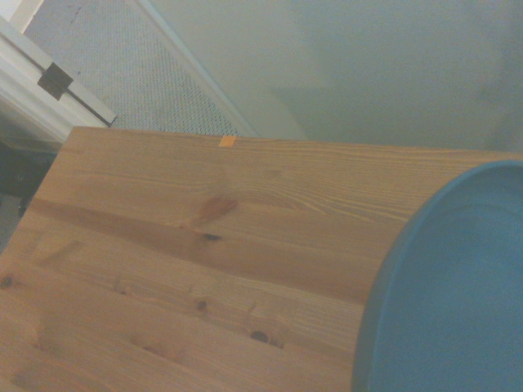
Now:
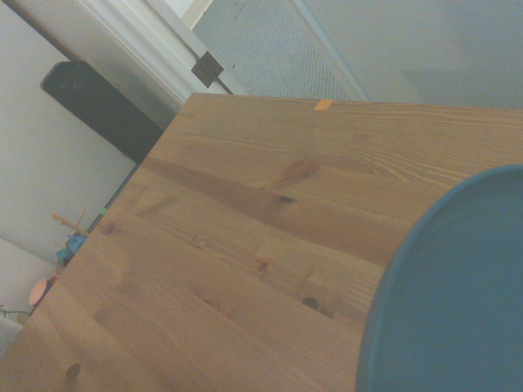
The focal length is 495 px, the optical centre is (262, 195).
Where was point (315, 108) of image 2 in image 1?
[220, 144]
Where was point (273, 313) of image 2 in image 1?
[222, 350]
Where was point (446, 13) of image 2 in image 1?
[309, 40]
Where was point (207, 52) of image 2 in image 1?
[53, 64]
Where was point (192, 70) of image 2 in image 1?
[38, 83]
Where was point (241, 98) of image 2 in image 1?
[134, 133]
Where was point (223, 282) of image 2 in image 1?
[161, 327]
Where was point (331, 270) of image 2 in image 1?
[271, 302]
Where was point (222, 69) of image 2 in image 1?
[72, 79]
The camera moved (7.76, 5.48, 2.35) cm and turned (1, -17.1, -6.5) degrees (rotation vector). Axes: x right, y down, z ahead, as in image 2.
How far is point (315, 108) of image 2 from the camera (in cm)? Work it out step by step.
Match in image 1: (220, 144)
Lens distortion: small
Corrected for the turn = (220, 144) rotated by (-1, 17.1, 6.5) degrees = (375, 156)
Parallax in x = 375 − 315 = 60 px
Pixels from centre = 375 − 262 = 113 px
Depth = (focal length × move right − pixels from centre × move ahead) / parallax = (495 × 7.76 − 113 × 2.35) / 60 = (3841.2 − 265.55) / 60 = 3575.65 / 60 = 59.6 cm
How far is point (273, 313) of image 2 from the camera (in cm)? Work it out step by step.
Match in image 1: (222, 350)
Lens distortion: small
Corrected for the turn = (222, 350) rotated by (-1, 17.1, 6.5) degrees = (353, 365)
Parallax in x = 353 − 273 = 80 px
Pixels from centre = 353 − 262 = 91 px
Depth = (focal length × move right − pixels from centre × move ahead) / parallax = (495 × 7.76 − 91 × 2.35) / 80 = (3841.2 − 213.85) / 80 = 3627.35 / 80 = 45.3 cm
